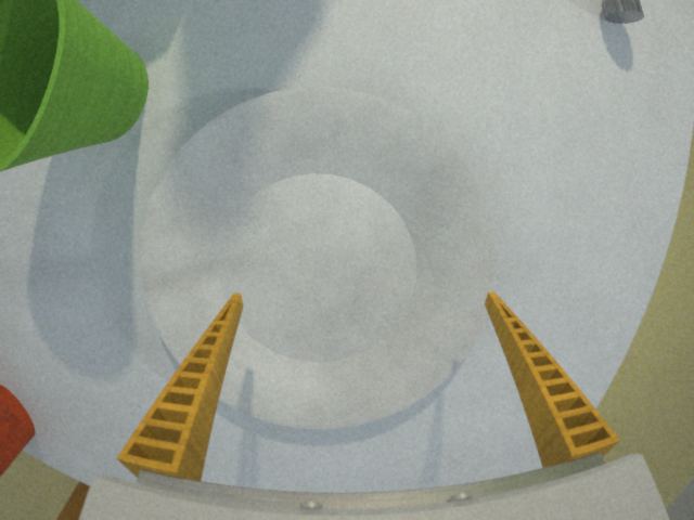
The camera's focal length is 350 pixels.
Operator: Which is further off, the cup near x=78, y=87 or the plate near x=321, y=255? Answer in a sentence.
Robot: In this photo, of the cup near x=78, y=87 and the plate near x=321, y=255, the more distant one is the plate.
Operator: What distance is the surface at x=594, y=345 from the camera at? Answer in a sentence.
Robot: The estimated depth of the surface at x=594, y=345 from the camera is 21.1 cm.
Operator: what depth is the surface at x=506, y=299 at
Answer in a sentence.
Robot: The surface at x=506, y=299 lies at roughly 19.4 cm from the camera.
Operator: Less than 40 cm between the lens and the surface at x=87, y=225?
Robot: Yes
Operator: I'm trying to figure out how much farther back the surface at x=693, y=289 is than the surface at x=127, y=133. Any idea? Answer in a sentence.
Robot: Compared with the surface at x=127, y=133, the surface at x=693, y=289 is farther from the lens by 99.9 cm.
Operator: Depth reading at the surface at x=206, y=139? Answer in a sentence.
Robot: Along the camera's viewing axis, the surface at x=206, y=139 is 14.4 cm out.
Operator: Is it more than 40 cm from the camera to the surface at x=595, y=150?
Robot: No
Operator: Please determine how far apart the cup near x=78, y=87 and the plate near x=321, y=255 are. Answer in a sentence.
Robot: The straight-line distance between the cup near x=78, y=87 and the plate near x=321, y=255 is 13.5 cm.
